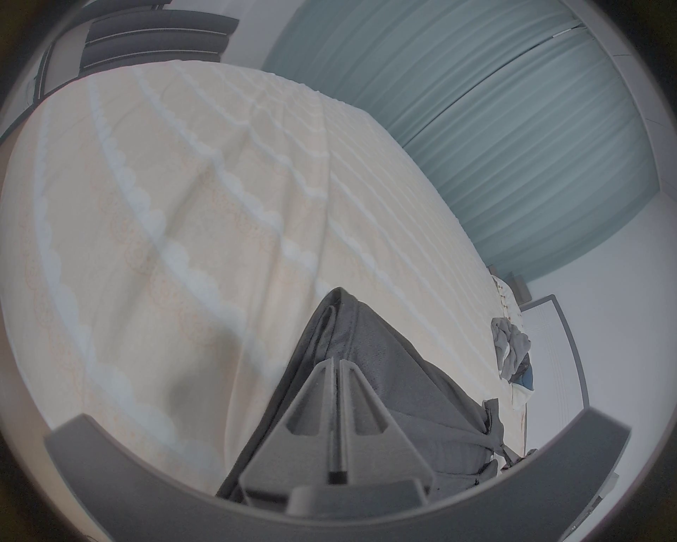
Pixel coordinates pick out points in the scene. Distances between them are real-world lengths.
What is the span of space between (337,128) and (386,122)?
3.499 feet

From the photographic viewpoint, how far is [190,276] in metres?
0.096

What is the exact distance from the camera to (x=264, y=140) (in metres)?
0.193

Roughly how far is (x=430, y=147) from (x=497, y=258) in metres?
1.129

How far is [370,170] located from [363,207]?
152mm

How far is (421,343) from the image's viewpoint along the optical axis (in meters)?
0.217

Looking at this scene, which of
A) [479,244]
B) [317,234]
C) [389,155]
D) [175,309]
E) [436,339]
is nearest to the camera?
[175,309]

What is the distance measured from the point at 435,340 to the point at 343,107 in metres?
0.860

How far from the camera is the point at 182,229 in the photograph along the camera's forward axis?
101 millimetres

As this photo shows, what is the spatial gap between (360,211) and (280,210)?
0.129m

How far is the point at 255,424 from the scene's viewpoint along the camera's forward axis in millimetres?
83

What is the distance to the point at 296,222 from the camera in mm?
170

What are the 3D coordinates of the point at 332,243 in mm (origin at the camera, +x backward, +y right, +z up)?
(-190, -5, 30)

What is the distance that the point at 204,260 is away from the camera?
10.5 cm

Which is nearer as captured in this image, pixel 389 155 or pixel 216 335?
pixel 216 335

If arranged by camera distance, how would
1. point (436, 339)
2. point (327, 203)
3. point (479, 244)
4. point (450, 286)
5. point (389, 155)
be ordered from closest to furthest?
1. point (327, 203)
2. point (436, 339)
3. point (450, 286)
4. point (389, 155)
5. point (479, 244)

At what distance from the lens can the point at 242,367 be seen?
0.310 ft

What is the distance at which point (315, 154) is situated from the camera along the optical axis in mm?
244

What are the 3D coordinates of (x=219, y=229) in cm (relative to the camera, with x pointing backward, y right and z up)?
(-12.0, -8.7, 3.1)

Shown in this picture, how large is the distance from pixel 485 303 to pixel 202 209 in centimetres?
83.6

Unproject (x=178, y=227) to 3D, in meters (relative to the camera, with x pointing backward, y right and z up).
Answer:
(-0.099, -0.109, 0.030)

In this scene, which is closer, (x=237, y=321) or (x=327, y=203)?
(x=237, y=321)

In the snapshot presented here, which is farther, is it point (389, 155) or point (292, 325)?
point (389, 155)
